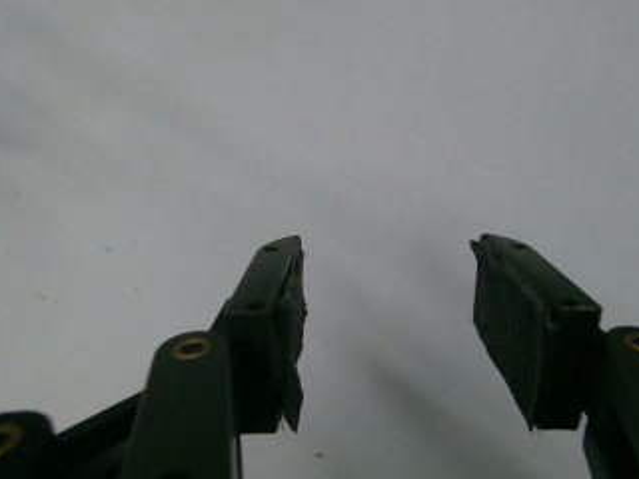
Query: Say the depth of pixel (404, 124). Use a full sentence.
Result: Pixel (404, 124) is at a depth of 19.7 centimetres.
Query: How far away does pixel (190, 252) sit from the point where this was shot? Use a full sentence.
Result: The distance between the lens and pixel (190, 252) is 17.0 centimetres.
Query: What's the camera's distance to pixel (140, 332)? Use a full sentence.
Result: The distance from the camera to pixel (140, 332) comes out to 15.5 centimetres.
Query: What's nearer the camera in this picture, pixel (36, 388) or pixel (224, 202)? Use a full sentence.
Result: Measured from the camera, the closer of pixel (36, 388) and pixel (224, 202) is pixel (36, 388).
